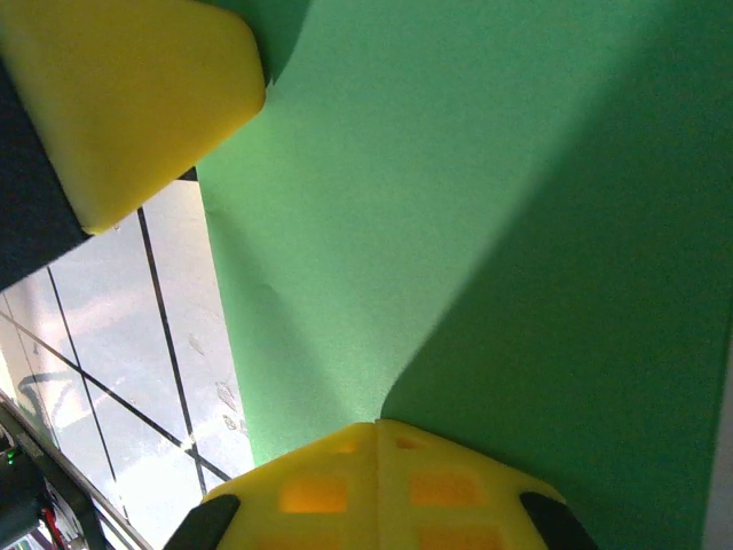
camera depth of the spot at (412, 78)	6 centimetres.
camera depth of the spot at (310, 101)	8 centimetres.
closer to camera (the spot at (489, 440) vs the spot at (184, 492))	The spot at (489, 440).
